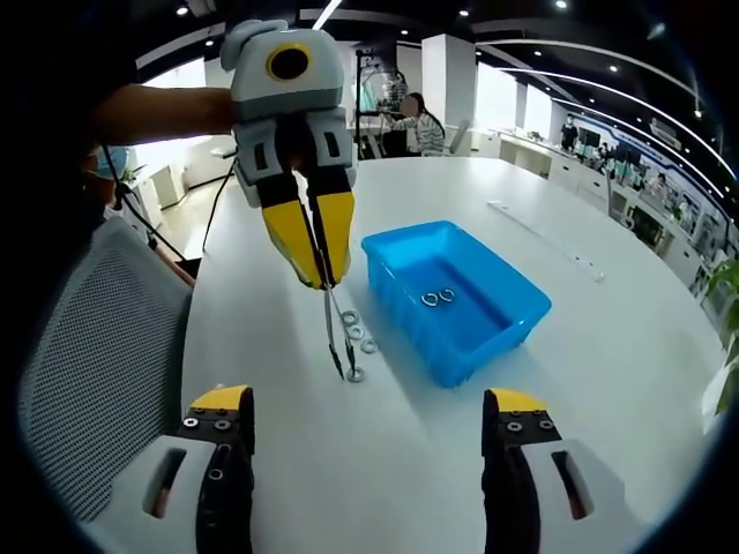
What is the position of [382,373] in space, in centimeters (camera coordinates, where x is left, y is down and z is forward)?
(-1.0, 7.5, 19.2)

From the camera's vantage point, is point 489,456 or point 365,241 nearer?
point 489,456

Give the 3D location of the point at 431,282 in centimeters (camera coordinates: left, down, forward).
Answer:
(-6.9, 0.0, 27.5)

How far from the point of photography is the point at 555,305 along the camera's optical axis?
0.243 m

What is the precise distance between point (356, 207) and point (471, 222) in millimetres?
214

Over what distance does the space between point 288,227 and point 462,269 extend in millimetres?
223

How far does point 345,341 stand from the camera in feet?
0.678

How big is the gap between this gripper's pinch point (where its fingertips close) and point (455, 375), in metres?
0.065

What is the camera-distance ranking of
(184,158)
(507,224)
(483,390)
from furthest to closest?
1. (184,158)
2. (507,224)
3. (483,390)

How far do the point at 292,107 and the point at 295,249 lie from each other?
10.5 centimetres

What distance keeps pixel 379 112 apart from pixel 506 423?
2078 mm

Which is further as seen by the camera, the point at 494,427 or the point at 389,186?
the point at 389,186

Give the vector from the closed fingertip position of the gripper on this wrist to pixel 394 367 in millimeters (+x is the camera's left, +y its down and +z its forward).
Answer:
(-16, 10, 70)

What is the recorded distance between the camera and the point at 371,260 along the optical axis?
242 millimetres

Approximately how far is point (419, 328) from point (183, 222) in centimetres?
318.4

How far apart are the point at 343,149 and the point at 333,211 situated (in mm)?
48

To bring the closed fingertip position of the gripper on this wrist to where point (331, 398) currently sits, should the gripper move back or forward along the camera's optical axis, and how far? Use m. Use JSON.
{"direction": "forward", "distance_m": 0.048}

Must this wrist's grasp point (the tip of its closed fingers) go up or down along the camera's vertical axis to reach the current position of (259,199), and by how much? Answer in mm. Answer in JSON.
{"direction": "up", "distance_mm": 108}

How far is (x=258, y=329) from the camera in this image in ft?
0.738

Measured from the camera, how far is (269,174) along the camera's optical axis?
0.392 ft

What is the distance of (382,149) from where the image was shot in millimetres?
2227

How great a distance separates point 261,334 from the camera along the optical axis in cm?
22.0

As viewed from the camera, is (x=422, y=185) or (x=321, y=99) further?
(x=422, y=185)

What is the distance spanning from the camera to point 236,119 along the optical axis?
121 mm

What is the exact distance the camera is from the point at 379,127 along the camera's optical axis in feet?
6.257

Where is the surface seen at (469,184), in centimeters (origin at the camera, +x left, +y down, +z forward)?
(-26.3, -26.3, 57.9)

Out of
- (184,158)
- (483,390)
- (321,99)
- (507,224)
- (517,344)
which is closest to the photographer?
(321,99)
